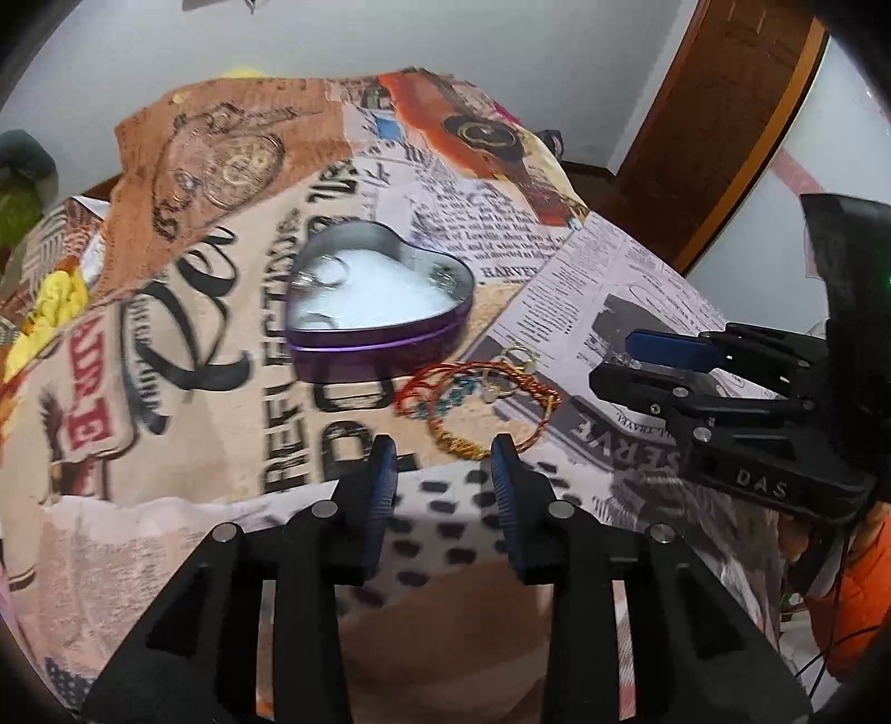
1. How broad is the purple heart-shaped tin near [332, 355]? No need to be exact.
Somewhere near 90 mm.
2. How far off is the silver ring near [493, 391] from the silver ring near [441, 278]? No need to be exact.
Roughly 71 mm.
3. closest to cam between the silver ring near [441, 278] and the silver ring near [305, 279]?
The silver ring near [305, 279] is nearer.
